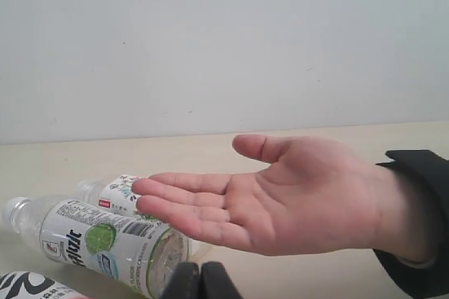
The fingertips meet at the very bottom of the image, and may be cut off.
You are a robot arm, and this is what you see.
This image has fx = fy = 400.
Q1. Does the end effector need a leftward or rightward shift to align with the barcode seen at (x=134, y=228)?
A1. left

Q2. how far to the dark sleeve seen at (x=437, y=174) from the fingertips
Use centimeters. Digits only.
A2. 17.5

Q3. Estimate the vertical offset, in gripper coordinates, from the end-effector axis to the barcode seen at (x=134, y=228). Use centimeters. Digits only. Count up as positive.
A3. -8.5

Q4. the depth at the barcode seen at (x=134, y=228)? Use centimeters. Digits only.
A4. 34.1

